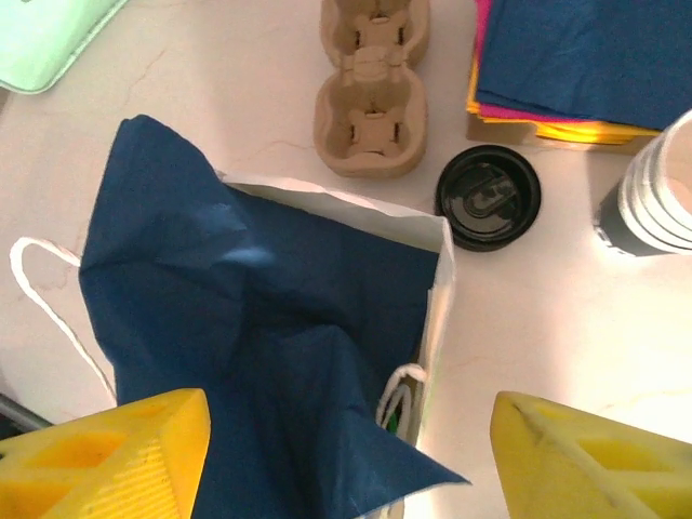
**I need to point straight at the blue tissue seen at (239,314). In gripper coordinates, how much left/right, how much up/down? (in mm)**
Left 52mm; down 41mm

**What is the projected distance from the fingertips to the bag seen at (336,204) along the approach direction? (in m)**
0.128m

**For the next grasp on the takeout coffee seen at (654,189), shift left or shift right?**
Right

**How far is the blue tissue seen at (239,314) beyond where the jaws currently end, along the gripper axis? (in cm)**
9.8cm

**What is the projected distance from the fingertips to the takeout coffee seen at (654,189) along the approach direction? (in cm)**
19.0cm

